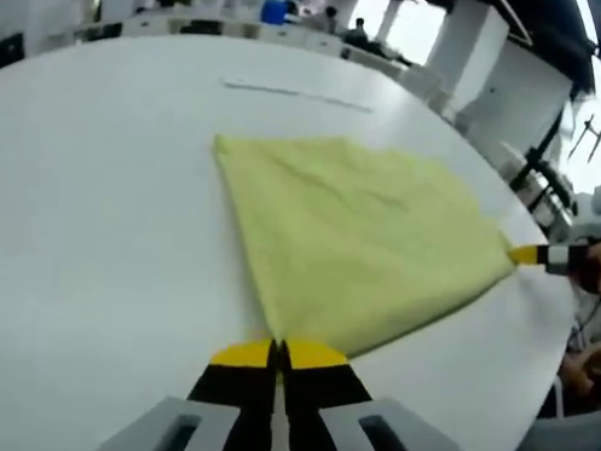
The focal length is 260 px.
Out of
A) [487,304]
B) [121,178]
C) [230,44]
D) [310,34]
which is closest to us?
[121,178]

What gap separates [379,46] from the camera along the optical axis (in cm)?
219.4

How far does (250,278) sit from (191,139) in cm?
16.0

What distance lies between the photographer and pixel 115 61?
1.204 feet

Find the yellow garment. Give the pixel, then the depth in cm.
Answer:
(363,237), 19.3 cm

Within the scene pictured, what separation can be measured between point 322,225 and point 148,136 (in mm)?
192

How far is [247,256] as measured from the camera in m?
0.16

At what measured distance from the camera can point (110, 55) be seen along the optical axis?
0.40 m

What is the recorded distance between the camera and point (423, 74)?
2032mm

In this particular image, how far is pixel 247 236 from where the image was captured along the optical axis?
0.534ft

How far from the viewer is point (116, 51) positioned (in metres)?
0.43

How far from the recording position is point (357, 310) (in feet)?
0.47

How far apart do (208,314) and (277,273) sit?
0.153 feet

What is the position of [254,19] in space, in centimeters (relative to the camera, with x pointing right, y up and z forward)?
(-35.2, 183.1, 171.7)

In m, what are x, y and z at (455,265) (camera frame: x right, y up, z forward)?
(0.147, -0.036, 0.209)

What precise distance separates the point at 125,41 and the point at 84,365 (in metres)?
0.91

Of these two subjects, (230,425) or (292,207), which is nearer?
(230,425)

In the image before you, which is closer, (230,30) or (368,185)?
(368,185)

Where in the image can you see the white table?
(35, 225)
